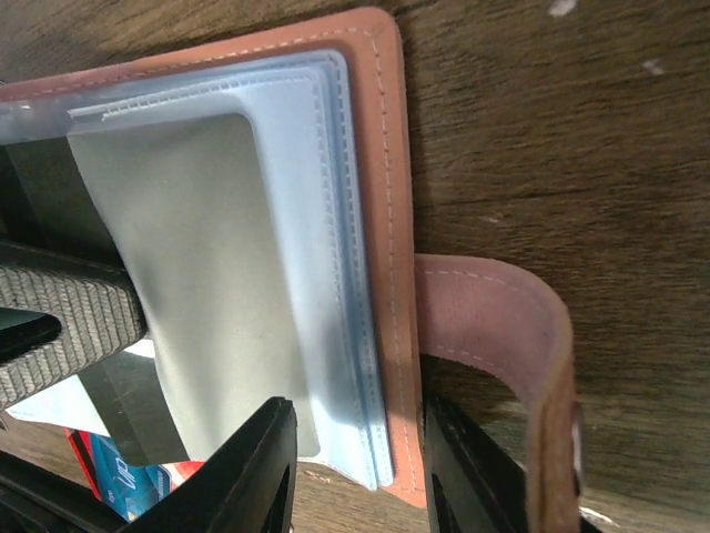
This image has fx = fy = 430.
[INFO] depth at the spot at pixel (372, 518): 13cm
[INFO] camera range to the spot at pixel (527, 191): 7cm
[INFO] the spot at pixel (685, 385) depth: 7cm
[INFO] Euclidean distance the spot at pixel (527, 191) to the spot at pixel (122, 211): 9cm
